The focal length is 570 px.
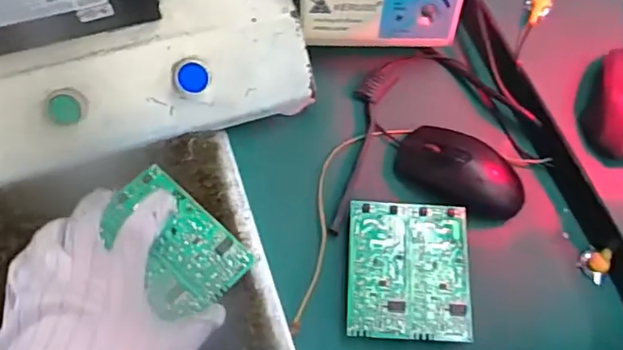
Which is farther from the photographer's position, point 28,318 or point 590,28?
point 590,28

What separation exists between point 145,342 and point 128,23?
249 mm

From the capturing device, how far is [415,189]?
493mm

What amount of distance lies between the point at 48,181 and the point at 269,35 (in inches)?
8.32

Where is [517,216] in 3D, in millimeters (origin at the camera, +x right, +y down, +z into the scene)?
(177, 36, 481)

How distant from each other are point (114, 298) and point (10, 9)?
0.222 meters

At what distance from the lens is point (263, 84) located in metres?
0.485

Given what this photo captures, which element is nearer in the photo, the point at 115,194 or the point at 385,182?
the point at 115,194

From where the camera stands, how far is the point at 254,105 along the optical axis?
49.0 centimetres

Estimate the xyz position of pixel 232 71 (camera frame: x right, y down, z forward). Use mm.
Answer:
(-66, -87, 477)

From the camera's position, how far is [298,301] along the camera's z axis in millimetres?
441

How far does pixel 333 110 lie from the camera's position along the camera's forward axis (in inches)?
20.73

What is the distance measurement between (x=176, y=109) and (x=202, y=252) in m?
0.128

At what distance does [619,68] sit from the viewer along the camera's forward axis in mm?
468

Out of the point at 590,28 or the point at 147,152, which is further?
the point at 590,28

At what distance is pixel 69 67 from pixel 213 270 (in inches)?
7.62

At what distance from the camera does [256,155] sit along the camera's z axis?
50.2cm

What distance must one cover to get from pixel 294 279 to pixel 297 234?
39 millimetres

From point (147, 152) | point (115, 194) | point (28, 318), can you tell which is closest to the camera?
point (28, 318)

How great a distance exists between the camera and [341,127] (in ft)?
1.712

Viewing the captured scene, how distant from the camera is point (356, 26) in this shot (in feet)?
1.632

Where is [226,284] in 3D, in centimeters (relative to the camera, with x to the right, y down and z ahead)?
(-6.1, 7.9, 41.2)

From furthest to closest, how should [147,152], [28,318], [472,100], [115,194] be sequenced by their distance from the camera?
[472,100]
[147,152]
[115,194]
[28,318]
